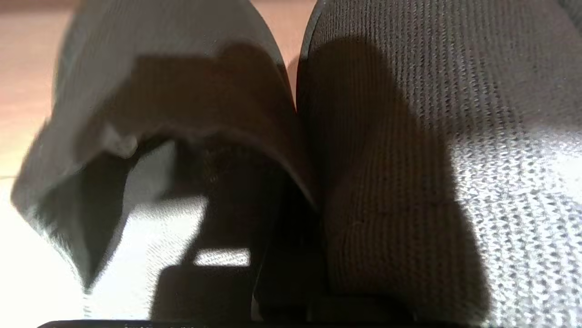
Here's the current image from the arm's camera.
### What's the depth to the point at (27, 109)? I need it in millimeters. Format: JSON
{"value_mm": 356}

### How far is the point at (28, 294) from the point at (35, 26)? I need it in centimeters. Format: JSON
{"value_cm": 33.1}

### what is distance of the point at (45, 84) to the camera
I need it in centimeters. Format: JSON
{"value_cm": 35.8}

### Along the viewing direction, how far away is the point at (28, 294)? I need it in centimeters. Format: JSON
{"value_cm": 36.1}

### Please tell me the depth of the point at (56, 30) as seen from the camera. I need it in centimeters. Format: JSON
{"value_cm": 35.8}

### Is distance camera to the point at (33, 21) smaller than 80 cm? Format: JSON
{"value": true}

